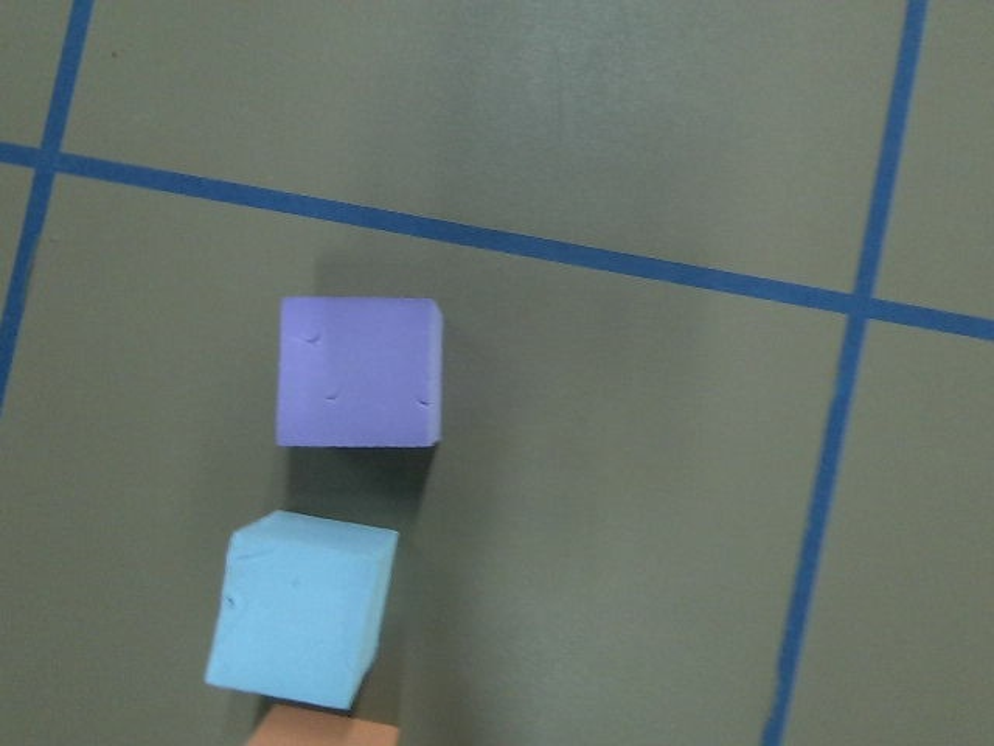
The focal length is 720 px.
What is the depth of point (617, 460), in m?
0.347
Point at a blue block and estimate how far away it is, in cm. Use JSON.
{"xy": [305, 575], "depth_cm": 28.6}
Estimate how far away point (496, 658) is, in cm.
34.4
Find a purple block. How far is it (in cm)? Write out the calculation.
Pixel: (361, 358)
Edge pixels: (358, 445), (360, 297)
Span in the image = sqrt((360 - 358)^2 + (445 - 297)^2) = 148 px
Physical span ≈ 5.9 cm
Distance = focal length * physical span / span in the image = 720 * 5.9 / 148 = 28.7 cm
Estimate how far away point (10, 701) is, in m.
0.343
